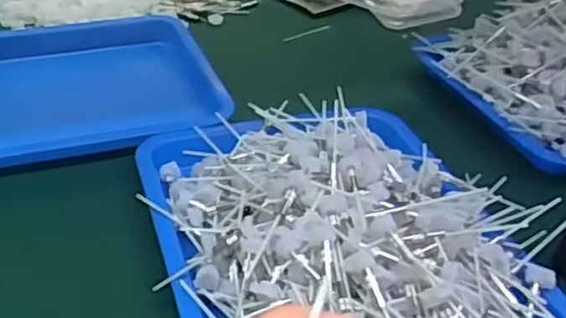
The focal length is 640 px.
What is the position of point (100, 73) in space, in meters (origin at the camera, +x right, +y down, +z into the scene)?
(-0.233, -0.109, 0.788)

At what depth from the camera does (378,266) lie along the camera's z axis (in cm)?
42.4

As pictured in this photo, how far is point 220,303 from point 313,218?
3.44 inches

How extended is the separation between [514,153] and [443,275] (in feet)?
0.970

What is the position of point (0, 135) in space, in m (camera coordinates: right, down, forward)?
(-0.344, -0.028, 0.738)

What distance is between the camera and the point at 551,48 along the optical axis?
2.263 ft

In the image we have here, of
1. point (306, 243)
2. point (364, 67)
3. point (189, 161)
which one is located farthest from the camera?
point (364, 67)

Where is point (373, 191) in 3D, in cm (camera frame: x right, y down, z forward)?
(6.5, 2.3, 48.9)

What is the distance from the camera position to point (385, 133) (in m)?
0.625

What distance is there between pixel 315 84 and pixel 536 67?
23.9cm

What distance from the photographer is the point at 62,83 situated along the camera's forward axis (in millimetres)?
773

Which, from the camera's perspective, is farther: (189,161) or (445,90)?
(445,90)

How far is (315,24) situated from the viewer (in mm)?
878

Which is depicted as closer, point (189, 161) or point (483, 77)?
point (189, 161)

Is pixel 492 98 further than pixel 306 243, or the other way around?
pixel 492 98

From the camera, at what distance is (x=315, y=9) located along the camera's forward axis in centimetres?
93.4

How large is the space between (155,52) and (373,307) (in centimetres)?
50.6

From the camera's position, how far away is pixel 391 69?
0.777 m

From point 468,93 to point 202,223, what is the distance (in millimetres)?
346

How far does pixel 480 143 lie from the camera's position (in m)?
0.701

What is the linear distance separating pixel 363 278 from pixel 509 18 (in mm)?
439

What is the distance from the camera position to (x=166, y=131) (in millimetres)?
597

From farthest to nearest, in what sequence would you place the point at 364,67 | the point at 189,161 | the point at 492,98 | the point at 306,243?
the point at 364,67 → the point at 492,98 → the point at 189,161 → the point at 306,243
